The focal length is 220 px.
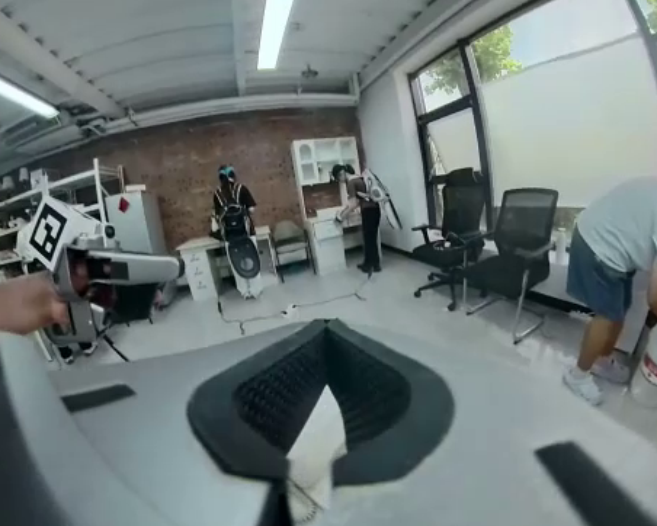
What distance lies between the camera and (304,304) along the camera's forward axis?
247.7 cm

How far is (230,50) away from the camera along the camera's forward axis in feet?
5.284

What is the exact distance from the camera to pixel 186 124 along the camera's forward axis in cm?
254.6

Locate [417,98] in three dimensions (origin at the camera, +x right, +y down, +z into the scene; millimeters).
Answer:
(1277, -2228, 2344)

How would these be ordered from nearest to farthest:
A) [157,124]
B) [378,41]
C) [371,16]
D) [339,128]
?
[371,16], [378,41], [157,124], [339,128]

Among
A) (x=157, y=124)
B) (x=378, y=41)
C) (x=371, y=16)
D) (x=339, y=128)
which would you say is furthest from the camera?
(x=339, y=128)

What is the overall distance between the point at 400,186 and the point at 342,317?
2.042m

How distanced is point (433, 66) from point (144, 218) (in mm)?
4225

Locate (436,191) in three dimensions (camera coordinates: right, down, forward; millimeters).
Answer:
(1542, -965, 2775)

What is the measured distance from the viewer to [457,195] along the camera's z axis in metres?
1.964

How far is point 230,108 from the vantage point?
8.094 ft

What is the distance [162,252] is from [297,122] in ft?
9.606

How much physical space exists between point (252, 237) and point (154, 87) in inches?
100.68

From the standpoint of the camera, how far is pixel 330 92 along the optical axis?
3037 mm

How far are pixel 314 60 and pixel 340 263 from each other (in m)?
2.952

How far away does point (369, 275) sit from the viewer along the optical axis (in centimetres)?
290.8

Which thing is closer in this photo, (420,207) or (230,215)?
(230,215)

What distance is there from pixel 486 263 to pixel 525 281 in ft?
1.561

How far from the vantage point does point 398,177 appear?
293.6cm

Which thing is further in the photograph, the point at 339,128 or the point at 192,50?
the point at 339,128

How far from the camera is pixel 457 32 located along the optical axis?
1268 millimetres

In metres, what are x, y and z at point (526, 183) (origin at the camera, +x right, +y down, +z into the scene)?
(1.919, -0.656, 1.573)

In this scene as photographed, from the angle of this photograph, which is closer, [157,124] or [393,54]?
[393,54]
